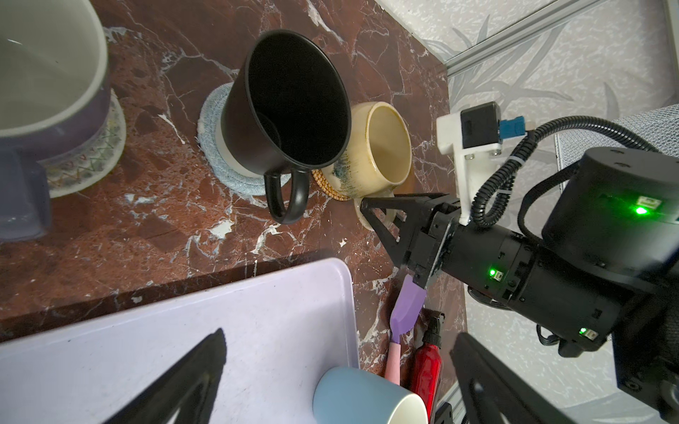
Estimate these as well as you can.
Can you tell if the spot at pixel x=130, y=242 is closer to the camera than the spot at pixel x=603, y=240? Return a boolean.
false
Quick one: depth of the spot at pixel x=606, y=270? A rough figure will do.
141mm
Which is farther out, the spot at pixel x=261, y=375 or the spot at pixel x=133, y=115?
the spot at pixel x=261, y=375
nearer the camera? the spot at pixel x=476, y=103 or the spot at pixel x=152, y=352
the spot at pixel x=152, y=352
